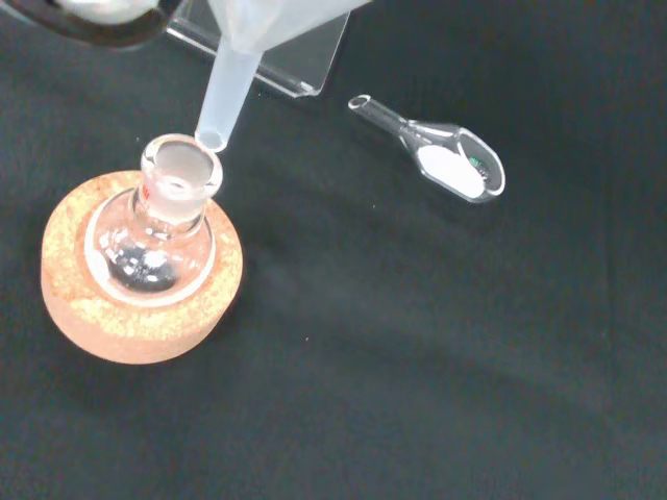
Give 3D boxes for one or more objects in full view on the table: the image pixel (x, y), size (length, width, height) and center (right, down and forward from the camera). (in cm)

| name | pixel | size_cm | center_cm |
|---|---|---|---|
| glass weighing funnel | [451, 156] | [10.5, 2.9, 2.4] | [5.8, -6.5, 38.4] |

